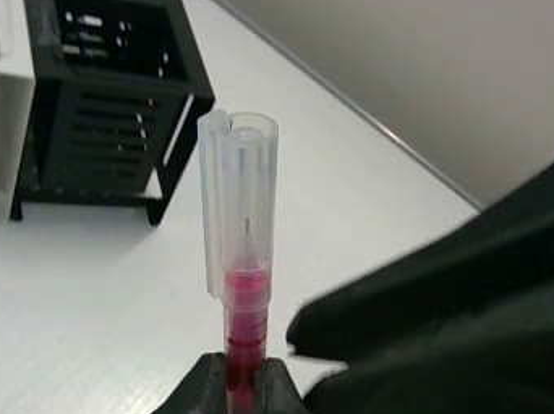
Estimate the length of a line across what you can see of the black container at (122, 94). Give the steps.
Physical size ~ 10.5 cm
Edge pixels: (35, 64), (204, 65)
Apparent size = sqrt((204 - 35)**2 + (65 - 64)**2) = 169 px
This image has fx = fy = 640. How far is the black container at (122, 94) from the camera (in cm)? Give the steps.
Depth = focal length * physical size / apparent size = 640 * 10.5 / 169 = 39.8 cm
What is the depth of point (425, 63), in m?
0.705
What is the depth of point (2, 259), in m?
0.417
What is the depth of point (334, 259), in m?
0.548
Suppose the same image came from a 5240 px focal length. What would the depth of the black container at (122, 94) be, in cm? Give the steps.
Depth = focal length * physical size / apparent size = 5240 * 10.5 / 169 = 325.6 cm
